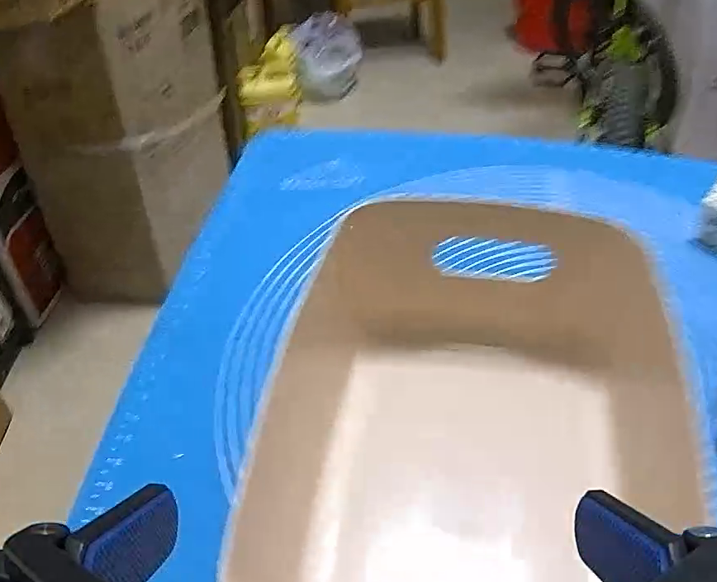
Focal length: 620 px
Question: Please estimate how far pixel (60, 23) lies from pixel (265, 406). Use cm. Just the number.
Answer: 82

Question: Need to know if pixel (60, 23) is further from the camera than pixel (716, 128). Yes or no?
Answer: No

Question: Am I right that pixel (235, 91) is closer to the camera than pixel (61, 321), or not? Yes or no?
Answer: No

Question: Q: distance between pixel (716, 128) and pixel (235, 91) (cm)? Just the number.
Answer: 125

